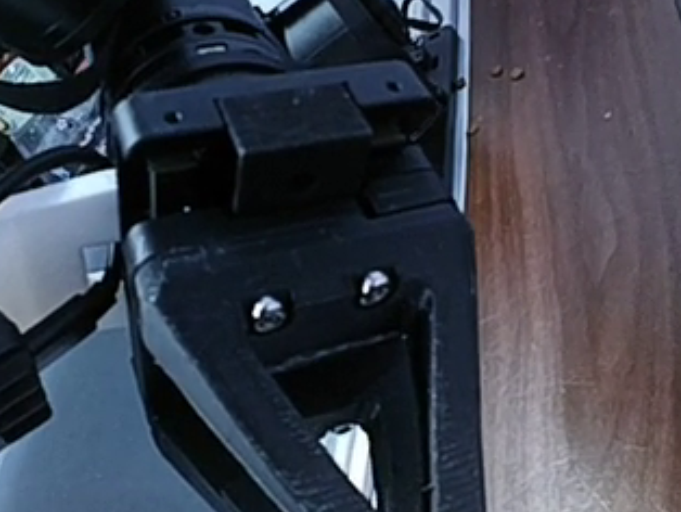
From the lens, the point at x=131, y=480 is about 507 millimeters away.
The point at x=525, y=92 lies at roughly 488 millimeters from the camera.
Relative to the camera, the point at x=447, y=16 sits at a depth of 596 millimeters.
